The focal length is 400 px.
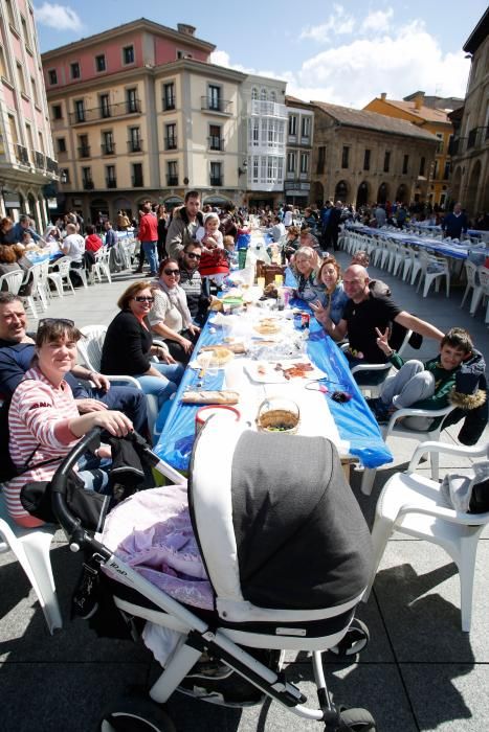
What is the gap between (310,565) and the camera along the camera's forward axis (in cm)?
125

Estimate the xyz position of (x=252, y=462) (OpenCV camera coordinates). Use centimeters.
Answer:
(3, 31, 129)

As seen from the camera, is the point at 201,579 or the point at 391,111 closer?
the point at 201,579

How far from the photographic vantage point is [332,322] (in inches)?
169

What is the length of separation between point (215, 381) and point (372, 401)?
1.38 m

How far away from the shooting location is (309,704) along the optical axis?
5.84 feet

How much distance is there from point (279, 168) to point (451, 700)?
42.7 m

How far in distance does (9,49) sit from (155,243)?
16612 mm

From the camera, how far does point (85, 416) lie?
1.82 m

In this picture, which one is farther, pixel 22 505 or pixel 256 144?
pixel 256 144

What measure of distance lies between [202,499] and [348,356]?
308 cm

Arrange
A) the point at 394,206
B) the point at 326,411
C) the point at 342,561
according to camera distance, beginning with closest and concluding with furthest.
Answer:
the point at 342,561
the point at 326,411
the point at 394,206

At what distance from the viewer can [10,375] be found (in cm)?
256

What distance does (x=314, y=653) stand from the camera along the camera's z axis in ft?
5.33

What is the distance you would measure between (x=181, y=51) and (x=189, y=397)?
4182 centimetres

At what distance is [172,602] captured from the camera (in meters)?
1.36

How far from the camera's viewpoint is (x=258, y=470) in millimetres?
1265

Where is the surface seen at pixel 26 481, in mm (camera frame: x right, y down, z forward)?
(-1107, 588, 2029)

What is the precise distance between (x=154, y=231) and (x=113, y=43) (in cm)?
3352

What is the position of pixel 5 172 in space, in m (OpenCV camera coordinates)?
(-11.35, -9.24, 18.98)

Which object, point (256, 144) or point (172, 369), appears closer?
point (172, 369)

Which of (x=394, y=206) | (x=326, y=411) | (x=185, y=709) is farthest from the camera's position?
(x=394, y=206)

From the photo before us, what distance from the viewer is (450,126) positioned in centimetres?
5178
